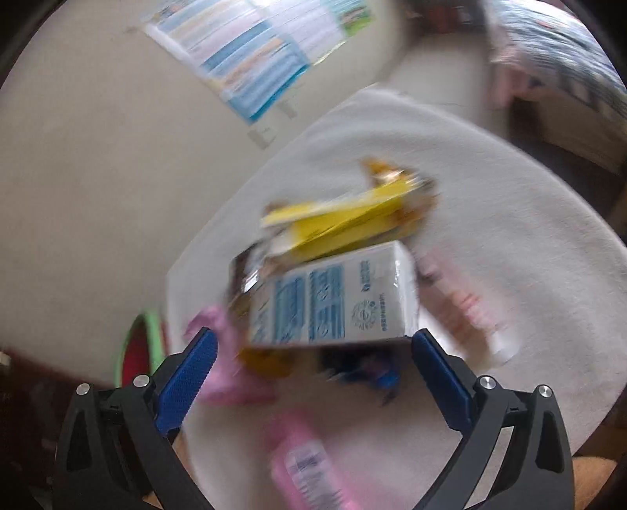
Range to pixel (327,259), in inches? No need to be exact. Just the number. 6
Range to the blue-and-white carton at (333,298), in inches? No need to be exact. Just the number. 5
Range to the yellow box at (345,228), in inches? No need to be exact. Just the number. 6
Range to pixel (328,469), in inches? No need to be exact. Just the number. 6
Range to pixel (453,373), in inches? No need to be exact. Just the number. 3
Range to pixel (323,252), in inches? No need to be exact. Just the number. 6
